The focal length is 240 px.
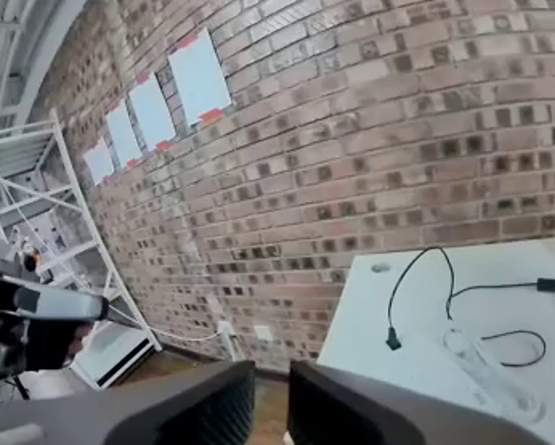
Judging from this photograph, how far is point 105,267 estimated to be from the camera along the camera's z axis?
1655 mm

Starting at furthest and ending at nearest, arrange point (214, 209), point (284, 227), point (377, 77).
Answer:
point (214, 209) → point (284, 227) → point (377, 77)

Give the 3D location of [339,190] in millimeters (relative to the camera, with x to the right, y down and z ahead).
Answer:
(191, -100, 739)

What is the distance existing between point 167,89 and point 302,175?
653 mm

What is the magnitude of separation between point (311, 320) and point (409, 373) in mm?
677

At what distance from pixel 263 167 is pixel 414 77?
526mm

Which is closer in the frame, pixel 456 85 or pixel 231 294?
pixel 456 85

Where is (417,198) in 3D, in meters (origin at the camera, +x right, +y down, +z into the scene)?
(0.404, -0.074, 0.646)

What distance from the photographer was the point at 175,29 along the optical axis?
761 millimetres

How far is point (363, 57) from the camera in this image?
58.1 centimetres

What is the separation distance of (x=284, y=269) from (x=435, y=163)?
630mm

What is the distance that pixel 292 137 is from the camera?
74.2cm

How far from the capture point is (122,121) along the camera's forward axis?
1.033 metres

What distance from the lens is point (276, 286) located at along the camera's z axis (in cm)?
98.1

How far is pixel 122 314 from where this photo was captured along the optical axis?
73.53 inches

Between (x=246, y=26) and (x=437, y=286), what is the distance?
92.7 centimetres

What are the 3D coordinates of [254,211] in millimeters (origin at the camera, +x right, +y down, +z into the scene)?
(-87, -42, 899)

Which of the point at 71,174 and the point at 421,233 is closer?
the point at 421,233

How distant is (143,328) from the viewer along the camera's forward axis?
1.703 m

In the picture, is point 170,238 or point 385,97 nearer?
point 385,97

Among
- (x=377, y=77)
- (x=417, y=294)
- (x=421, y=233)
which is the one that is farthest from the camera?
(x=421, y=233)

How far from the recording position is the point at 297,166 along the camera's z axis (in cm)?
76.9

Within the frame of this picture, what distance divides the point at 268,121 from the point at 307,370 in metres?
0.770
